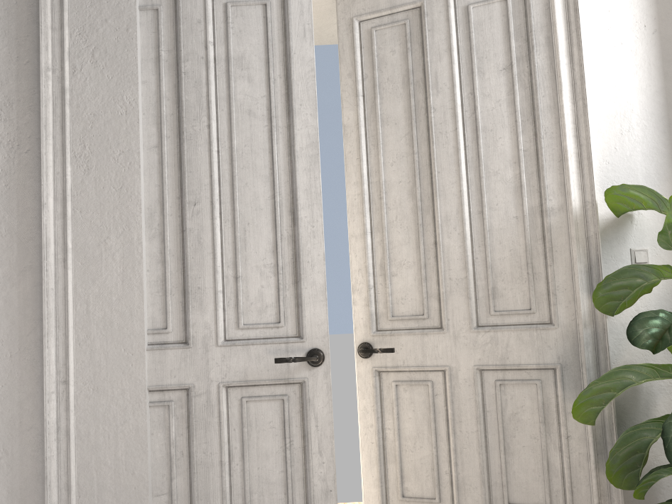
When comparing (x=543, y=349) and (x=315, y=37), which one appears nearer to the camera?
(x=543, y=349)

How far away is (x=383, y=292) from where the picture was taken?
309 centimetres

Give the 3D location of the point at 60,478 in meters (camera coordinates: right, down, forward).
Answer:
(-1.16, 0.95, 2.62)

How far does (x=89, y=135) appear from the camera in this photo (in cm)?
278

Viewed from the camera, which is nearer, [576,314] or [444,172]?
[576,314]

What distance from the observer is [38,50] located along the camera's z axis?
9.26ft

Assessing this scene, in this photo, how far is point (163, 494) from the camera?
266 centimetres

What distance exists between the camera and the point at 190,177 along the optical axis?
279 centimetres

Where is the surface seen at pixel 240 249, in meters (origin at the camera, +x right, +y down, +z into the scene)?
(-0.42, -0.01, 2.78)

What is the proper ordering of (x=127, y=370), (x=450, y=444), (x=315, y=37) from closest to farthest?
(x=127, y=370) → (x=450, y=444) → (x=315, y=37)

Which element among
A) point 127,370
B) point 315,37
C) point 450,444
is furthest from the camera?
point 315,37

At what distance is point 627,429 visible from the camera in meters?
2.43

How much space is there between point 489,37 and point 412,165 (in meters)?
0.69

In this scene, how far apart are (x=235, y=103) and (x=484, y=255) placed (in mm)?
1328

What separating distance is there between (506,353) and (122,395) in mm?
1684

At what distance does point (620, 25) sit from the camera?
112 inches

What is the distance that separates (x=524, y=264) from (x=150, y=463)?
185 centimetres

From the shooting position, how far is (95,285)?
2.72 metres

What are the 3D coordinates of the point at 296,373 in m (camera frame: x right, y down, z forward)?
(-0.17, 0.52, 2.70)

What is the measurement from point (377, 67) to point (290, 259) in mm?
1131

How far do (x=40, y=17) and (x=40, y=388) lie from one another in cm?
162

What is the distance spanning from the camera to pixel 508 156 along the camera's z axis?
290 centimetres

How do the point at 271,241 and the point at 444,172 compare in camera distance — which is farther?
the point at 444,172
